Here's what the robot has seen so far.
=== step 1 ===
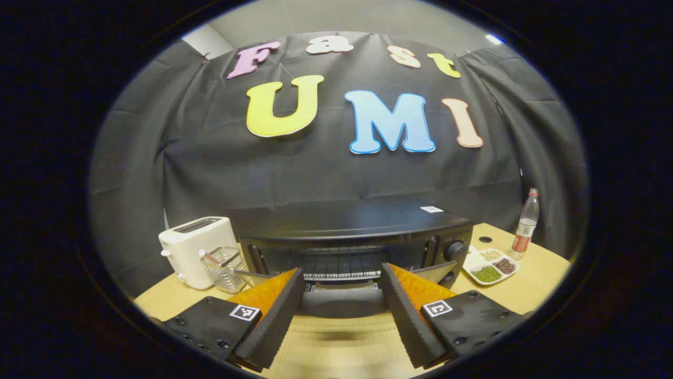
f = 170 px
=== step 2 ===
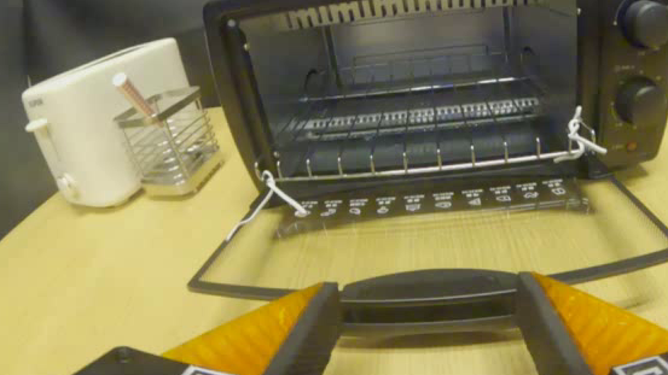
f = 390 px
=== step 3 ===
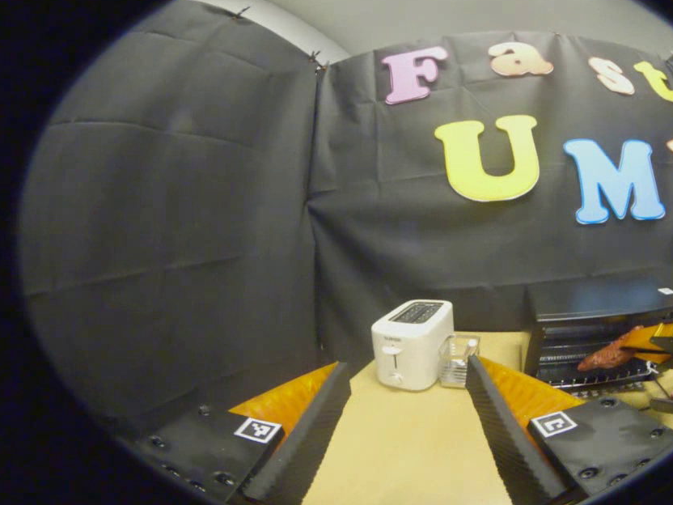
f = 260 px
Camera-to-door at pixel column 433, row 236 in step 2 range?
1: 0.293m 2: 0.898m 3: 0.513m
1
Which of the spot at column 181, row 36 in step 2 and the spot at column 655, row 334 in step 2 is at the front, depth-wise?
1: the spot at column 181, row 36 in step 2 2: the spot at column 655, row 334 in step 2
2
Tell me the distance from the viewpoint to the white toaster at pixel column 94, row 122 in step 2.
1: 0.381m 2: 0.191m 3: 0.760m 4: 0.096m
1
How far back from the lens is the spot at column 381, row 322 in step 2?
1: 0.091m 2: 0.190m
2
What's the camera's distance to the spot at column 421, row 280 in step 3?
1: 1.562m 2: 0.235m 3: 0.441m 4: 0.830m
4
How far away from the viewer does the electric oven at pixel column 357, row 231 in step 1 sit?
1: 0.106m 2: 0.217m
2
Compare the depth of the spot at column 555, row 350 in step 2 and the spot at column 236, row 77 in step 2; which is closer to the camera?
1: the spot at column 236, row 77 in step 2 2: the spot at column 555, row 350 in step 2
2
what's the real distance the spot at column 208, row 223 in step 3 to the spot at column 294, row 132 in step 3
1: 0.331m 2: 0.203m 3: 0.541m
3
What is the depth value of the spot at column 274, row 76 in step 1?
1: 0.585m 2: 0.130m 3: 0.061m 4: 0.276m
1
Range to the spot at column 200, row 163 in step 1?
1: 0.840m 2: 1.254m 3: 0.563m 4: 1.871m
3
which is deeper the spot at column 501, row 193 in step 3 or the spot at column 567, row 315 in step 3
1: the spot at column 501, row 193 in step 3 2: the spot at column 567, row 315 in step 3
1
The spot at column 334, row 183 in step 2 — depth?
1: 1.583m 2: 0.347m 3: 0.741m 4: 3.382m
2
